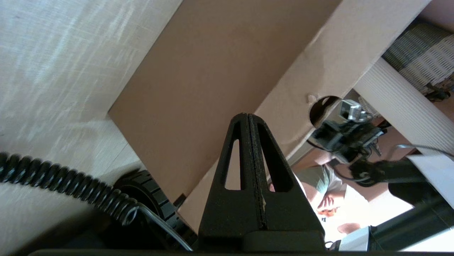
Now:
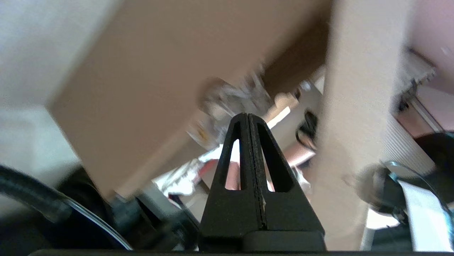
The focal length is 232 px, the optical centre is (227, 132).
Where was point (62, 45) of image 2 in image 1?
[130, 51]
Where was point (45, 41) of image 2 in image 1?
[116, 48]
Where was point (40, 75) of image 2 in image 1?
[109, 83]
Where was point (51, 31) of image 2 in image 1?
[123, 37]
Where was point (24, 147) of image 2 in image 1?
[87, 155]
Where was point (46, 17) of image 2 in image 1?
[121, 23]
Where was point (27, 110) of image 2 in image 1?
[94, 119]
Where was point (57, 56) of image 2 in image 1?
[124, 63]
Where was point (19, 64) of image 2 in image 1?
[93, 73]
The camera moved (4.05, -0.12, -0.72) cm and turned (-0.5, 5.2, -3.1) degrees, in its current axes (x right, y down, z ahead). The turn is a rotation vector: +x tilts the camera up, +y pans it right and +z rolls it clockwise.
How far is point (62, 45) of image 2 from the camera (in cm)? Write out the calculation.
Same point in image 1: (130, 51)
Lens distortion: small
With the camera's turn undone = (130, 51) rotated by (0.5, -5.2, 3.1) degrees = (109, 39)
Parallax in x = 109 - 62 = 47 px
Pixels from centre = 109 - 227 = -118 px
Depth = (focal length × move right - pixels from centre × move ahead) / parallax = (232 × 4.05 - (-118) × (-0.72)) / 47 = (939.6 - 84.96) / 47 = 854.64 / 47 = 18.2 cm
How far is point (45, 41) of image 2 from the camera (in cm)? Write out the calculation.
Same point in image 1: (116, 48)
Lens distortion: small
With the camera's turn undone = (116, 48) rotated by (0.5, -5.2, 3.1) degrees = (94, 35)
Parallax in x = 94 - 45 = 49 px
Pixels from centre = 94 - 227 = -133 px
Depth = (focal length × move right - pixels from centre × move ahead) / parallax = (232 × 4.05 - (-133) × (-0.72)) / 49 = (939.6 - 95.76) / 49 = 843.84 / 49 = 17.2 cm
